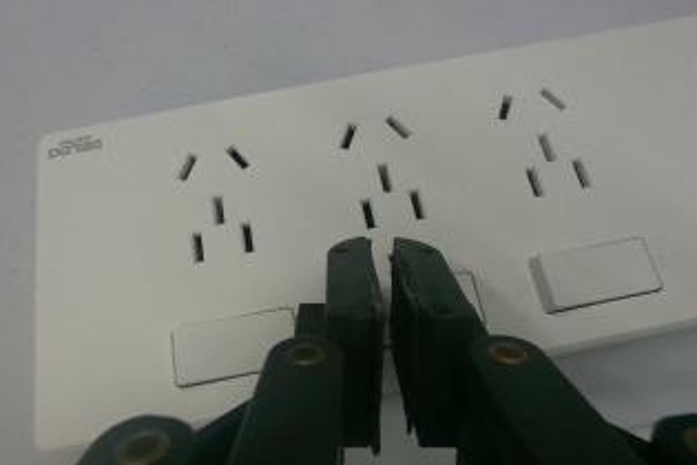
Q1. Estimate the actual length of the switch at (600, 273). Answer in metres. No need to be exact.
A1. Best guess, 0.03 metres.

